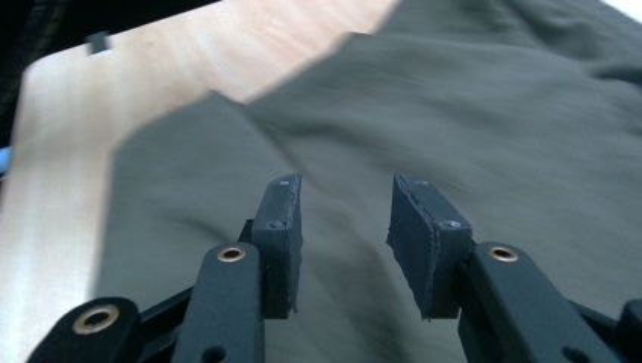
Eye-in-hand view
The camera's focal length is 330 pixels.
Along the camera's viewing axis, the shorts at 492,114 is 22.6 centimeters out.
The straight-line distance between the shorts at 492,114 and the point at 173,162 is 22.6 centimeters.
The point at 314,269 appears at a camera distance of 17.0 centimeters.
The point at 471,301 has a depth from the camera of 6.9 centimeters.
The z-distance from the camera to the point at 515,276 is 6.3 centimeters.
